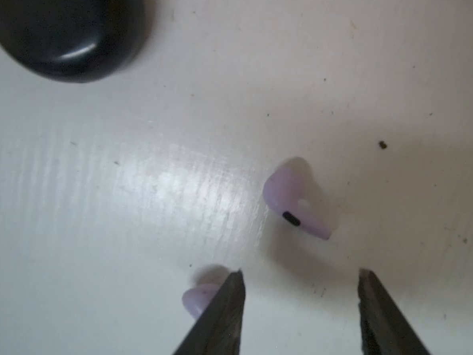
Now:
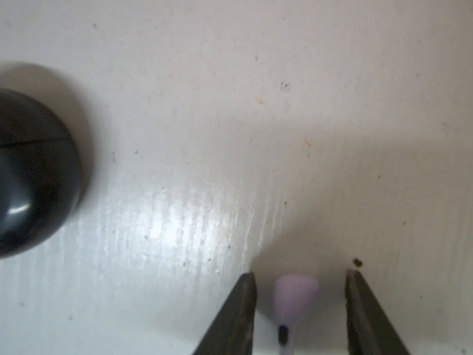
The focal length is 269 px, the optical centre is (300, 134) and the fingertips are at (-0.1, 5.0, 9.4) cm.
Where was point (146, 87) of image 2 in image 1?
out of view
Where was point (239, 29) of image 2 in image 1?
out of view
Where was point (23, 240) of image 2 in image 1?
[85, 69]
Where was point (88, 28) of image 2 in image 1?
out of view
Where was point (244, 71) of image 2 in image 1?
out of view
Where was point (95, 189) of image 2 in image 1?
[153, 43]
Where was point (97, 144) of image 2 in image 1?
out of view
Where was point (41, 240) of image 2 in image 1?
[102, 73]
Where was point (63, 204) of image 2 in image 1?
[124, 46]
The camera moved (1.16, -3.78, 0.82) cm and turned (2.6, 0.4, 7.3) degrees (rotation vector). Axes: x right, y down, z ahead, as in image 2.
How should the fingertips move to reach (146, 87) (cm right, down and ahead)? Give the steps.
In image 1: out of view, so can't triangulate
Depth ≈ 8.9 cm
Right of the camera = (x - centre x) × depth / focal length = (146 - 300) × 8.9 / 269 = -5.1 cm
Down from the camera = (y - centre y) × depth / focal length = (87 - 134) × 8.9 / 269 = -1.6 cm
From the fingertips = (right, down, depth) - fingertips = (-5.1, -1.6, 8.9) - (-0.1, 5.0, 9.4) = (-5.0, -6.6, -0.5) cm
Would closing now pinch that exact spot? no
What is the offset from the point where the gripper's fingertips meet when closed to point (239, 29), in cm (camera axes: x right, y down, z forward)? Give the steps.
In image 1: out of view, so can't triangulate
Depth ≈ 8.8 cm
Right of the camera ≈ -2.0 cm
Down from the camera ≈ -3.2 cm
From the fingertips = (right, down, depth) - fingertips = (-2.0, -3.2, 8.8) - (-0.1, 5.0, 9.4) = (-1.9, -8.2, -0.6) cm
Would closing now pinch that exact spot? no
